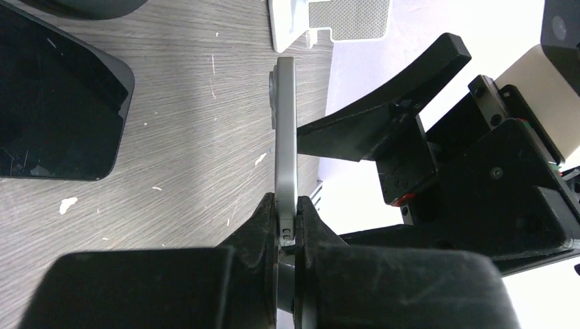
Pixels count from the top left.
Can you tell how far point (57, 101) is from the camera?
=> I'd estimate 0.142m.
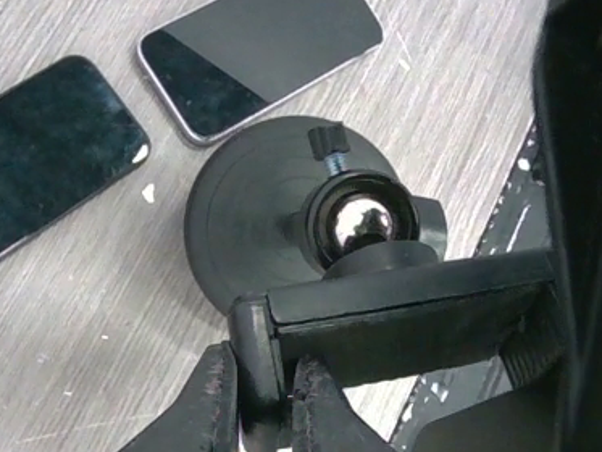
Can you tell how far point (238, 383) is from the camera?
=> I'd estimate 0.126m.
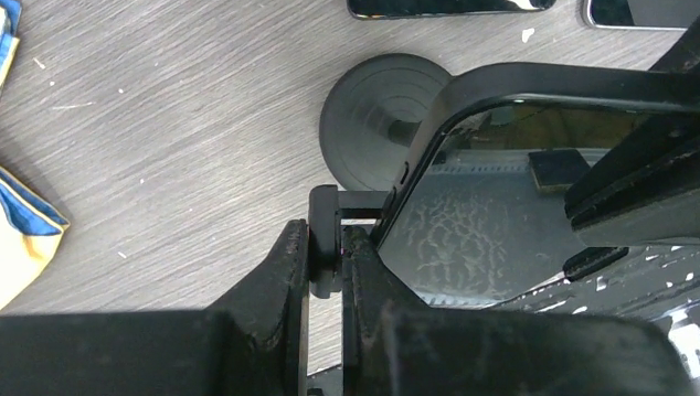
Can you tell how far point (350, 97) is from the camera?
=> I'd estimate 0.353m.
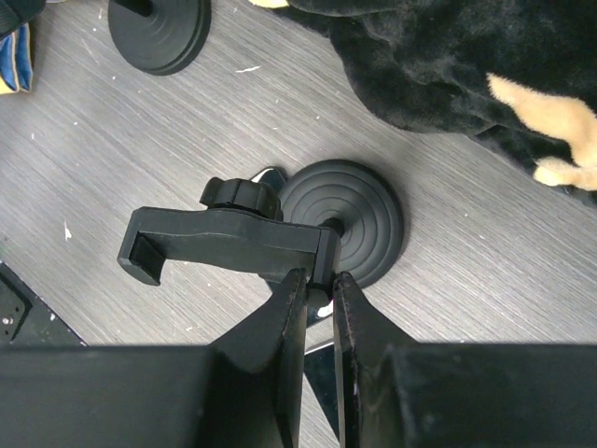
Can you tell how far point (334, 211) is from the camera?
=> I'd estimate 0.334m.
